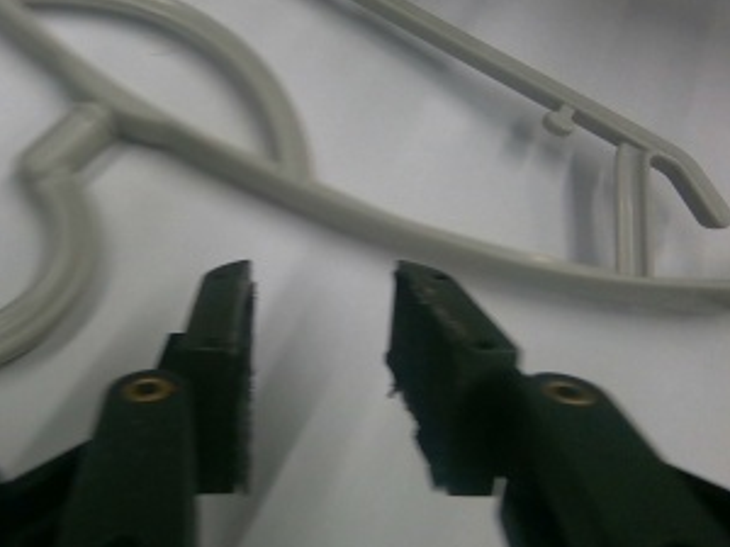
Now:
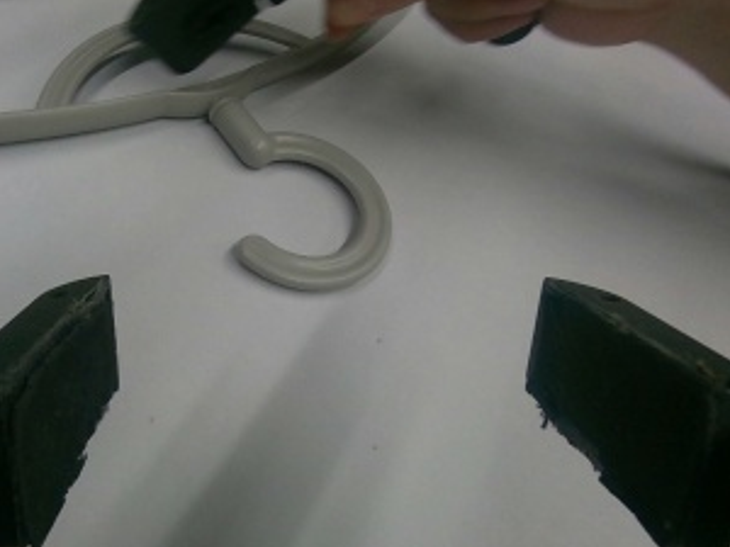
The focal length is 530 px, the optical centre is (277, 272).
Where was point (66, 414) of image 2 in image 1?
on the gripper
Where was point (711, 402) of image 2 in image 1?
on the gripper
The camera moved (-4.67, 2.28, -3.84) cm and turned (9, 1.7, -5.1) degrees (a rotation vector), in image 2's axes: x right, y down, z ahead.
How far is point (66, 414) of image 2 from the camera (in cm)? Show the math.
Same point in image 1: it moves with the camera, so can't triangulate
Depth by eye ≈ 7.5 cm
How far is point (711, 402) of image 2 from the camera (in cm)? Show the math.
Same point in image 1: it moves with the camera, so can't triangulate
Depth by eye ≈ 6.3 cm
